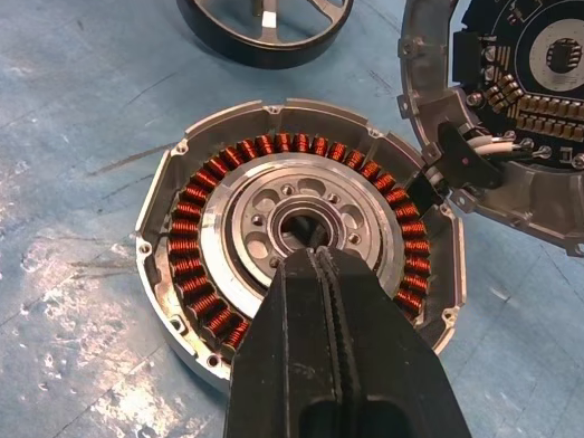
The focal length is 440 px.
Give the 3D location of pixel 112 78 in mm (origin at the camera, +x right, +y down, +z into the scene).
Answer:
(-78, -61, 186)

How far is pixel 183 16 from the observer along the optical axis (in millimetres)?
207

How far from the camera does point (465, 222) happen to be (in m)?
0.179

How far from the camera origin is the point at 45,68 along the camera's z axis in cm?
18.2

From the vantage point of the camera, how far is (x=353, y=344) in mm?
66

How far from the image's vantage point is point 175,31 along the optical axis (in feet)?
0.682

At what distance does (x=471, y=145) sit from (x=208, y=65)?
12.6cm

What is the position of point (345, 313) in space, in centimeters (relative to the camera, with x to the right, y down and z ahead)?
(0.8, 1.5, 7.1)

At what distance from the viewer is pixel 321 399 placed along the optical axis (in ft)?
0.193

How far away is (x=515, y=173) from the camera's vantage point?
4.75 inches

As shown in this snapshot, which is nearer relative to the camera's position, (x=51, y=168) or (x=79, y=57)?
(x=51, y=168)

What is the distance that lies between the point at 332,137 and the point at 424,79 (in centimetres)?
3.5

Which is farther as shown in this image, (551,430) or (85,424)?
(551,430)

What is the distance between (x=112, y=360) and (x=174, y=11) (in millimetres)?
169

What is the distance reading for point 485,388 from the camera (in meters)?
0.147

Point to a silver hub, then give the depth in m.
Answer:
(298, 226), 0.135 m

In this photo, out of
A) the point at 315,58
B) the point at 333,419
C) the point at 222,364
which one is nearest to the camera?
the point at 333,419

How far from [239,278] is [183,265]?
1.6 centimetres
